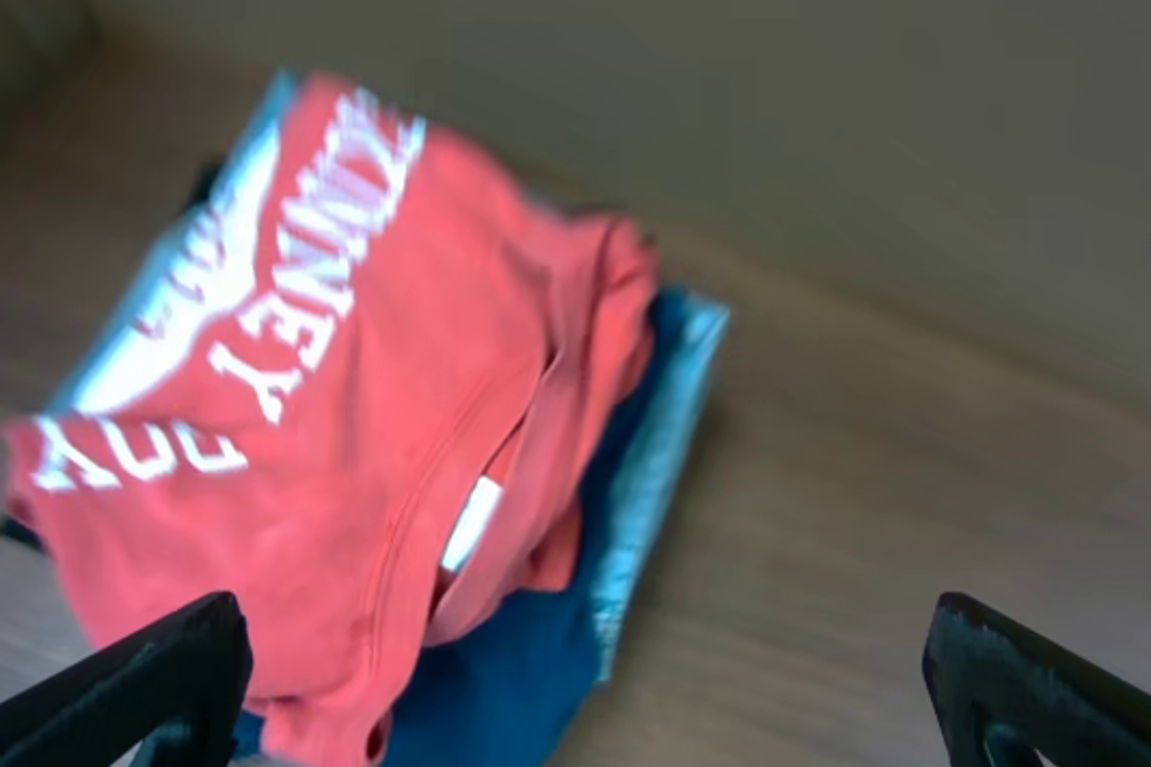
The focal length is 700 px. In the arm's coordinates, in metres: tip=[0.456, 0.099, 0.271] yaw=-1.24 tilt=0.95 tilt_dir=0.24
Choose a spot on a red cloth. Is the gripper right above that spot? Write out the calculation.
Red cloth: at (415, 338)
Where the gripper would land: (520, 706)
Offset right in the image ≈ -0.051 m
Offset up in the image ≈ 0.126 m
Image right, in the arm's axes = (cos(yaw), sin(yaw)) = (cos(-1.24), sin(-1.24)) = (0.325, -0.946)
Image up, in the arm's axes = (-sin(yaw), cos(yaw)) = (0.946, 0.325)
Move = offset right × image right + offset up × image up = -0.051 × (0.325, -0.946) + 0.126 × (0.946, 0.325) = (0.103, 0.089) m
New position = tip + move = (0.456, 0.099) + (0.103, 0.089) = (0.559, 0.188) m
Length of the move = √(0.103² + 0.089²) = 0.136 m
Lined up (within 0.02 m)? 0.136 ≥ 0.02, so no
